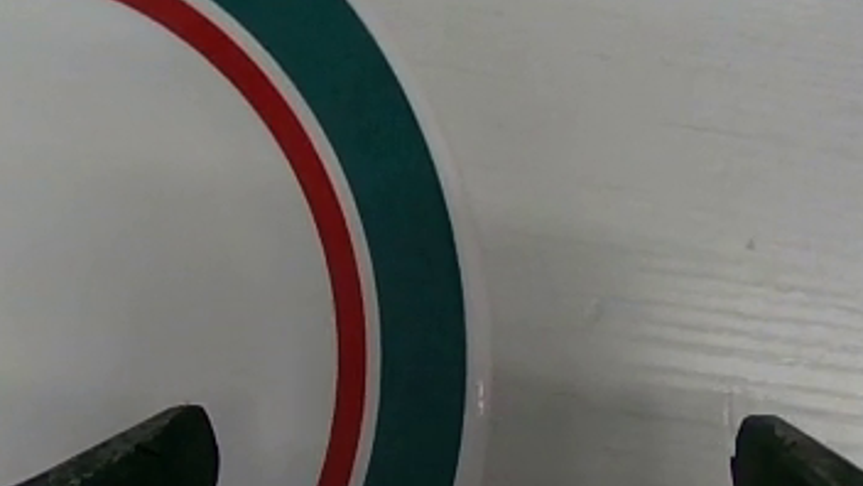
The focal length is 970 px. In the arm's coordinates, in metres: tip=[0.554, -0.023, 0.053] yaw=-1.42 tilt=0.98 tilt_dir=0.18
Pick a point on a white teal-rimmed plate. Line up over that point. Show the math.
White teal-rimmed plate: pixel (89, 163)
Going straight down, the gripper lands at: (474, 432)
Offset right in the image ≈ -0.076 m
Offset up in the image ≈ 0.051 m
Image right, in the arm's axes = (cos(yaw), sin(yaw)) = (cos(-1.42), sin(-1.42)) = (0.150, -0.989)
Image up, in the arm's axes = (-sin(yaw), cos(yaw)) = (0.989, 0.150)
Move = offset right · image right + offset up · image up = -0.076 · (0.150, -0.989) + 0.051 · (0.989, 0.150) = (0.039, 0.083) m
New position = tip + move = (0.554, -0.023) + (0.039, 0.083) = (0.593, 0.060) m
Length of the move = √(0.039² + 0.083²) = 0.092 m
Lined up before moving (within 0.02 m)? 0.092 ≥ 0.02, so no
